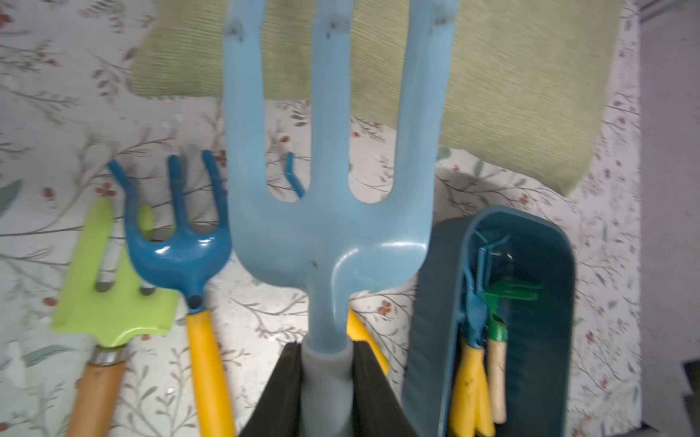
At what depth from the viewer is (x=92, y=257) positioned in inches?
6.68

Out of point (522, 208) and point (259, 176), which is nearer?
point (259, 176)

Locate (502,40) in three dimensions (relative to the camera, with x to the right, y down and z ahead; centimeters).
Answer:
(9.9, -9.7, 14.3)

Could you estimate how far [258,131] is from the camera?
8.2 centimetres

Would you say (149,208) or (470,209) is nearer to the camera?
(149,208)

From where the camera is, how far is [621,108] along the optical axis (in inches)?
15.85

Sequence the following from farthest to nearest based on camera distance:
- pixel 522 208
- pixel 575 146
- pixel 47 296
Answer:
pixel 522 208 > pixel 575 146 > pixel 47 296

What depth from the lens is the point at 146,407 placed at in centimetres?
18.2

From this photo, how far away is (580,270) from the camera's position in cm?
35.4

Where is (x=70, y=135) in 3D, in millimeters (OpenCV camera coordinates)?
(-187, -54, 174)

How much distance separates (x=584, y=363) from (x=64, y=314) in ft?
1.97

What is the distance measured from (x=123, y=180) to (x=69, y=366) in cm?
12.8

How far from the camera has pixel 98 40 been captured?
0.18 metres

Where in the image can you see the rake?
(329, 227)

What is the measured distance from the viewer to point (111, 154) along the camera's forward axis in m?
0.18

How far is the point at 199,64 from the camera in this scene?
0.408 ft

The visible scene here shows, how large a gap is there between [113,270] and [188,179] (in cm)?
8.1

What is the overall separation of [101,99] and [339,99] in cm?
20.9
